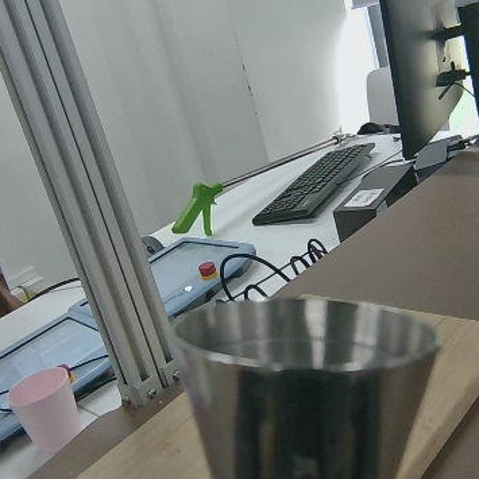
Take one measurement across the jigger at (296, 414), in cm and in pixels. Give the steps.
Real span ~ 3.5 cm
Endpoints: (194, 414), (414, 414)
Span in pixels = 414 - 194 = 220 px
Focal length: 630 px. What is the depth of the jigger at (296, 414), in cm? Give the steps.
Distance = focal length * real span / span in pixels = 630 * 3.5 / 220 = 10.0 cm
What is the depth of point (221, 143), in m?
2.73
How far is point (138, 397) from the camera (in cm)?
60.9
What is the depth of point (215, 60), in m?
2.57
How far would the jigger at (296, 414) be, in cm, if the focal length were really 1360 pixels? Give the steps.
Distance = focal length * real span / span in pixels = 1360 * 3.5 / 220 = 21.6 cm
